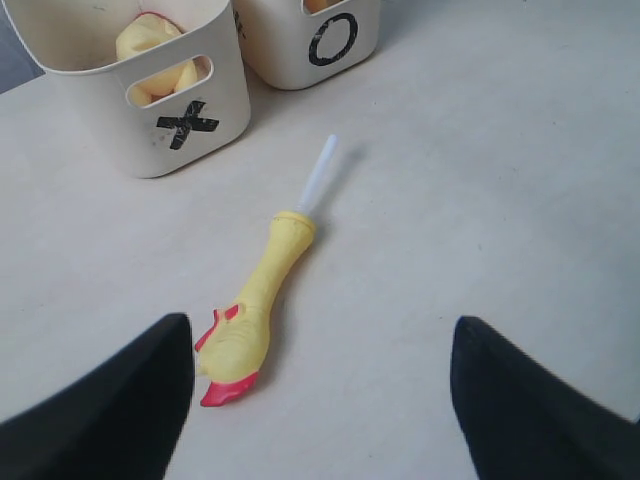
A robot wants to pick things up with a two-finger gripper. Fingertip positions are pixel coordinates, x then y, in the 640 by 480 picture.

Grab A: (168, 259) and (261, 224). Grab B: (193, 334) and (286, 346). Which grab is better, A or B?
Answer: B

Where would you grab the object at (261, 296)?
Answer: [[212, 298], [300, 320]]

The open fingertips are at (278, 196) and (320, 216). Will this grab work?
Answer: No

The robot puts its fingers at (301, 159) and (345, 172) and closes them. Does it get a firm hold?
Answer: Yes

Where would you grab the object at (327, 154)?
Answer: [[307, 165], [336, 172]]

